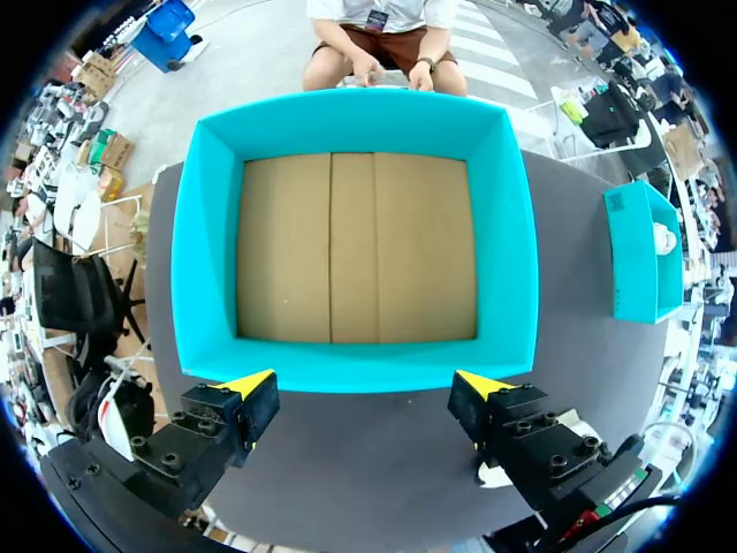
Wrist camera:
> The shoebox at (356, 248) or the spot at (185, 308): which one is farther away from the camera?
shoebox at (356, 248)
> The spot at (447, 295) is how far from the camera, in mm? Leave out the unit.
334
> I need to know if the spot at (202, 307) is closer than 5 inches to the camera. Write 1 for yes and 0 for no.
0
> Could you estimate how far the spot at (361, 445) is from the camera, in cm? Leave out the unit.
33.8
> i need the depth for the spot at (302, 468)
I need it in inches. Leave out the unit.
13.2
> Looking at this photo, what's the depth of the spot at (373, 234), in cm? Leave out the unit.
33.2
